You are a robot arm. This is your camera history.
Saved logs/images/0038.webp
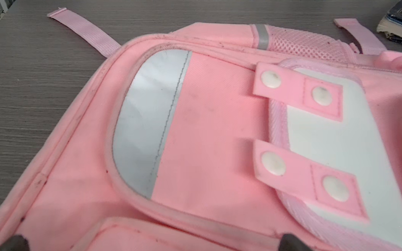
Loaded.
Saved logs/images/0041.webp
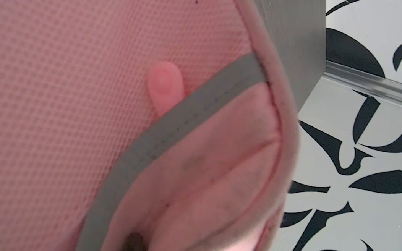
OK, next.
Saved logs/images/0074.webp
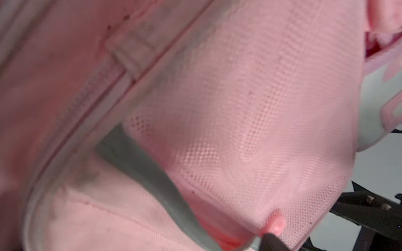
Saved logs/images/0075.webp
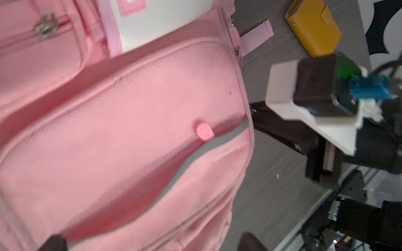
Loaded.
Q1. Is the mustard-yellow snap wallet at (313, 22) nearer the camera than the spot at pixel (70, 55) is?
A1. no

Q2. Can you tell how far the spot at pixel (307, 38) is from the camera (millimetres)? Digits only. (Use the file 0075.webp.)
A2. 473

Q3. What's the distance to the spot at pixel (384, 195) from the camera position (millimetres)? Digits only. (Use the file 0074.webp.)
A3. 776

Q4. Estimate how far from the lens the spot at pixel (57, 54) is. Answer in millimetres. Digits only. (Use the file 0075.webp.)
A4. 152

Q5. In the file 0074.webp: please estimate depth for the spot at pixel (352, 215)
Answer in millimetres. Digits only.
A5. 242

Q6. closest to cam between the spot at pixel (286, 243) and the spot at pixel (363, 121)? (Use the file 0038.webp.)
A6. spot at pixel (286, 243)

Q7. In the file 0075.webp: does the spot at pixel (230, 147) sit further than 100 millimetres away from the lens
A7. yes

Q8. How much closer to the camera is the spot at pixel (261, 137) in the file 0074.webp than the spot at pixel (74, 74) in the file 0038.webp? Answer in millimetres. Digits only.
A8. 141

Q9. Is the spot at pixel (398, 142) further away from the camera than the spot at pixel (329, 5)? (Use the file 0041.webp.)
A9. yes

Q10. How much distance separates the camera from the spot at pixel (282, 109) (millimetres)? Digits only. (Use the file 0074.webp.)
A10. 114

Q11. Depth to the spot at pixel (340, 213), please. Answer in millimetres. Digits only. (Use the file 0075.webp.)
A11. 537

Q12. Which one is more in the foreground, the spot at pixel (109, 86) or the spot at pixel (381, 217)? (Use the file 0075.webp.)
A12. spot at pixel (109, 86)

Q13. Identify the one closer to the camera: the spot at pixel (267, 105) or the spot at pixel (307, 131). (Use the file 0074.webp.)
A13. spot at pixel (267, 105)

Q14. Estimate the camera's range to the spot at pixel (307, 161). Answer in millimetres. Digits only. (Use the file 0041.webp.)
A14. 721

